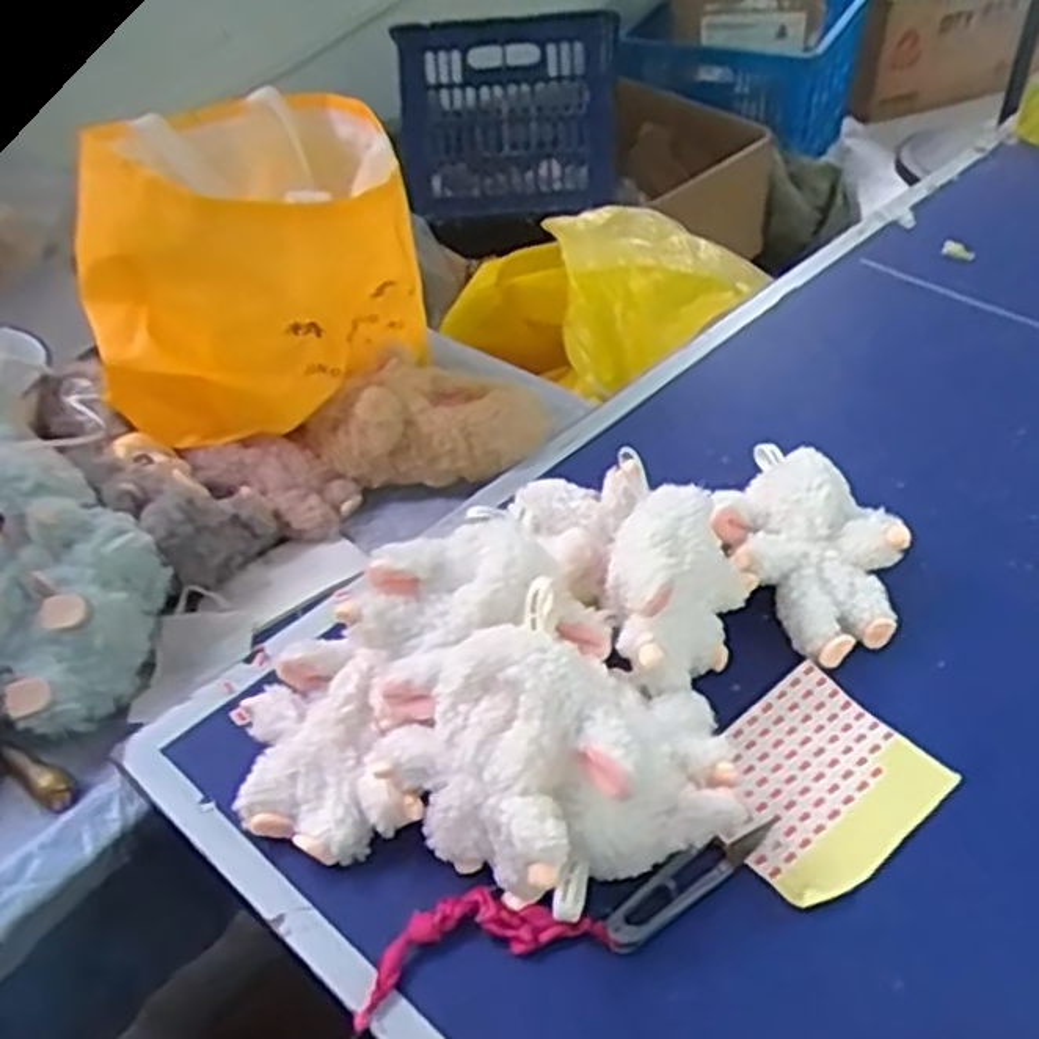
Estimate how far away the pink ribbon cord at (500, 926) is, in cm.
46.3
